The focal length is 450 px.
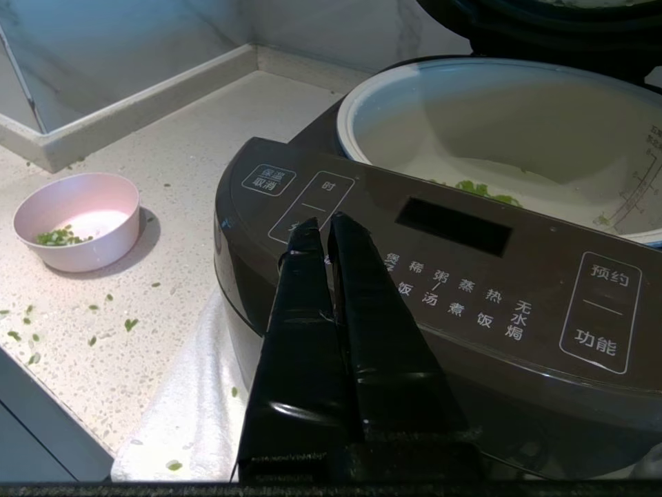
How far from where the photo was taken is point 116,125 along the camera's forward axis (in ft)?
1.937

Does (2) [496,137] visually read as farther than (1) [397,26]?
No

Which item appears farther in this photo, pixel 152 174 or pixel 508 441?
pixel 152 174

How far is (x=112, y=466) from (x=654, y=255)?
0.338 m

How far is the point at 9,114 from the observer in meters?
0.545

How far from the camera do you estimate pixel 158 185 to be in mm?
524

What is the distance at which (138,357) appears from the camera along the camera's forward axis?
13.90 inches

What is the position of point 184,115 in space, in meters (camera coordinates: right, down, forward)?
(-0.221, -0.200, 0.655)

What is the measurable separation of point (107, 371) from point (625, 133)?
44.3cm

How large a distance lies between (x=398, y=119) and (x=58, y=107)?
42.6 centimetres

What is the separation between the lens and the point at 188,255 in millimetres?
440

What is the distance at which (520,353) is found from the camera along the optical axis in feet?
0.457

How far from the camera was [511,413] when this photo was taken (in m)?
0.139

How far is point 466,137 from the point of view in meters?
0.416

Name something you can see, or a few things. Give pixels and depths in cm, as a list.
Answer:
- dark brown-grey rounded rice cooker (474, 289): 15.6 cm
- pale whitish round inner pot (543, 144): 40.1 cm

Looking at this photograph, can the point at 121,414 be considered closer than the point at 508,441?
No

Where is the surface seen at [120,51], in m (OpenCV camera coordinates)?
(-0.278, -0.260, 0.568)

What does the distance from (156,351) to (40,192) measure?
0.227 metres
